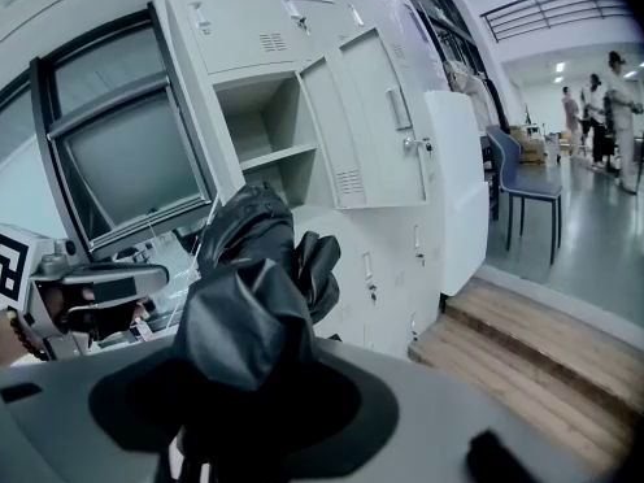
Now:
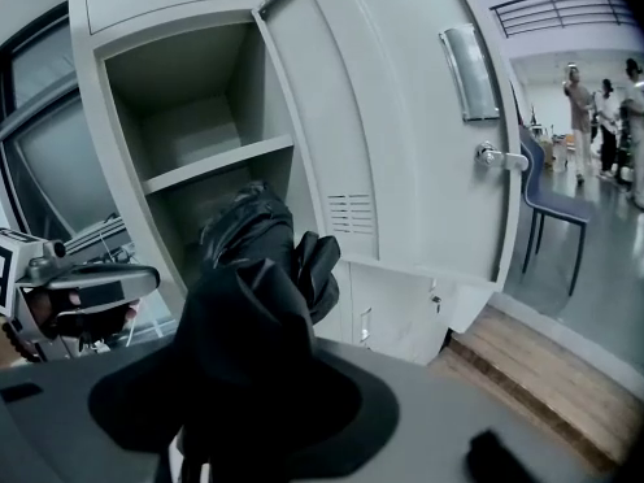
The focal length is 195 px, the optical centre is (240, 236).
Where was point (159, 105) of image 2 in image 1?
hidden
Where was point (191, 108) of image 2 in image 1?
[235, 123]
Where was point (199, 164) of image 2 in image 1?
[267, 156]
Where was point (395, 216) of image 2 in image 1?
[371, 178]
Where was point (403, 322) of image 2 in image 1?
[396, 272]
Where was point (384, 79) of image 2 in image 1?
[361, 115]
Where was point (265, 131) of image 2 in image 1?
[295, 141]
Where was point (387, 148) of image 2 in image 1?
[364, 146]
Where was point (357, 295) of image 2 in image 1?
[359, 240]
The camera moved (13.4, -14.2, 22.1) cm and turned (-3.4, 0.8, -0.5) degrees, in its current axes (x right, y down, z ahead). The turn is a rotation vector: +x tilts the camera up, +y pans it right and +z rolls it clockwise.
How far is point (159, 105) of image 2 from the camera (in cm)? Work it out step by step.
Same point in image 1: hidden, so can't triangulate
Depth ≈ 50.3 cm
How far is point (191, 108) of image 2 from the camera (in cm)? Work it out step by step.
Same point in image 1: (235, 123)
Lens distortion: too large to triangulate
Depth ≈ 57.2 cm
